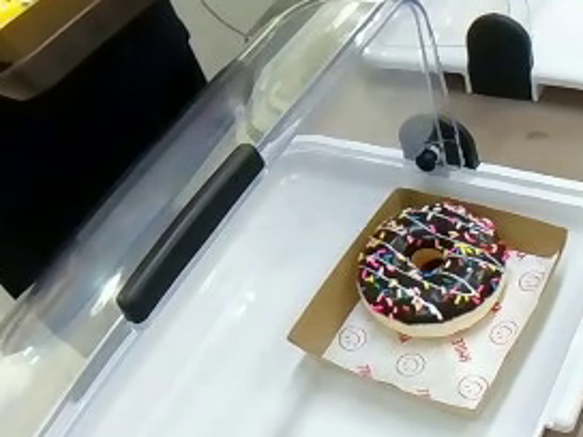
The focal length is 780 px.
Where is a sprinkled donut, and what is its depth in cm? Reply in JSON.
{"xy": [431, 266], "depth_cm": 47.9}
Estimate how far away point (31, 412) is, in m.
0.283
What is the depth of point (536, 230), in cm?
49.5
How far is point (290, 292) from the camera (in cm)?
52.6
